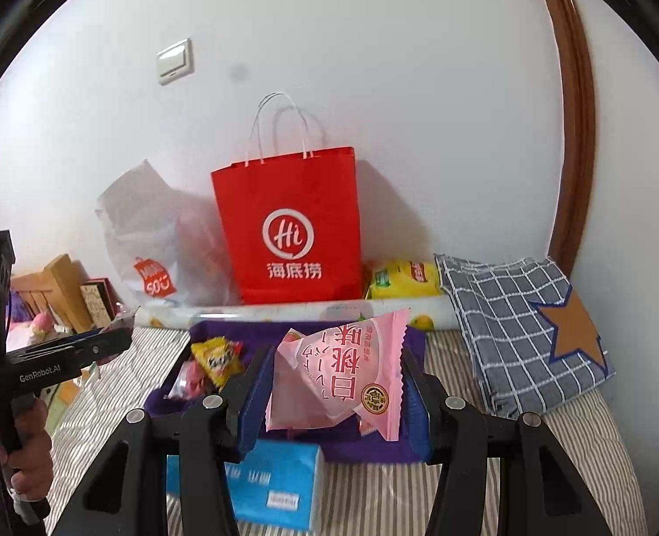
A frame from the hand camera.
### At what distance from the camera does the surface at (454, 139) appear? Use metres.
0.411 metres

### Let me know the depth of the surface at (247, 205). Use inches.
15.9 inches

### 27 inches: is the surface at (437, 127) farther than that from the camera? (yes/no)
No

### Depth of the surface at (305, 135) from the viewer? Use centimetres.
43.9 centimetres

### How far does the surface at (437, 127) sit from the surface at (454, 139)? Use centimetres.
3.8 centimetres

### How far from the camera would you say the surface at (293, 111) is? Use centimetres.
41.7 centimetres

